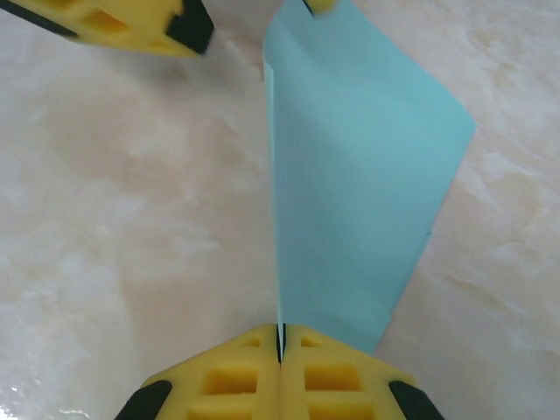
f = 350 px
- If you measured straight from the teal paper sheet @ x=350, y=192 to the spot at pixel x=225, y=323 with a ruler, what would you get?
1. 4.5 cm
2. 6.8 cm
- 2
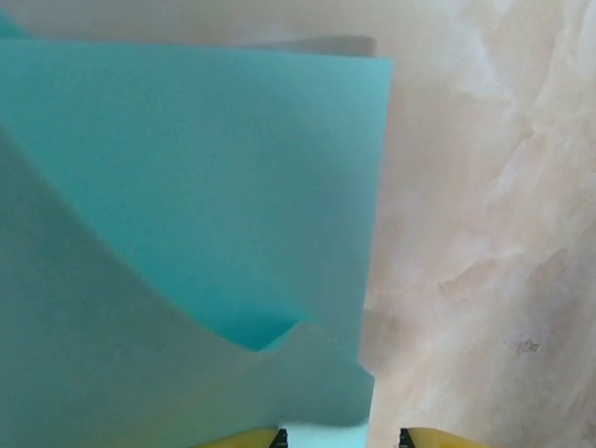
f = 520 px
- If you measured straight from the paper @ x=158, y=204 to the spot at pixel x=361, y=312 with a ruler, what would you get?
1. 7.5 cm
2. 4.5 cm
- 2
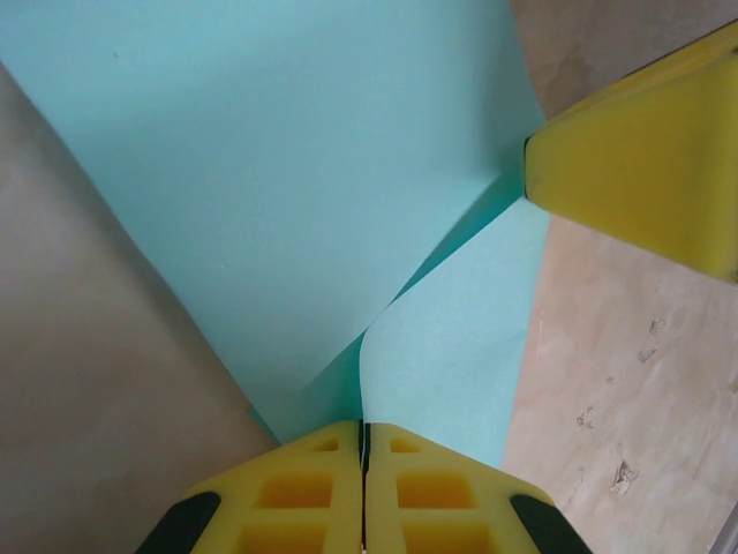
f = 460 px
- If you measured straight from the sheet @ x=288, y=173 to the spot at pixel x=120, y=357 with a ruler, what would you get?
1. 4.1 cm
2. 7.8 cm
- 1
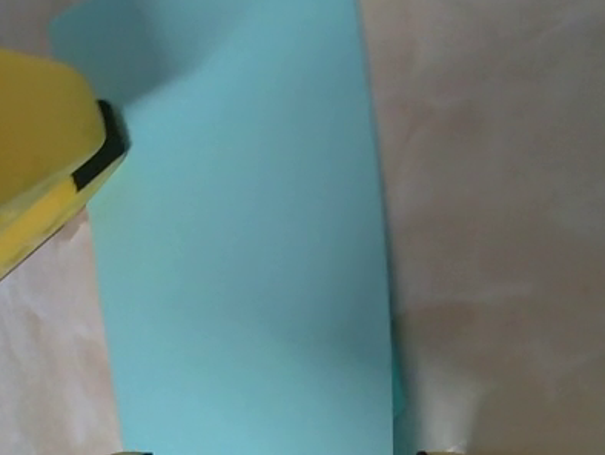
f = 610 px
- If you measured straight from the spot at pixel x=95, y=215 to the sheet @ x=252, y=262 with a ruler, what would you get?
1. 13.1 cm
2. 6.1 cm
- 2
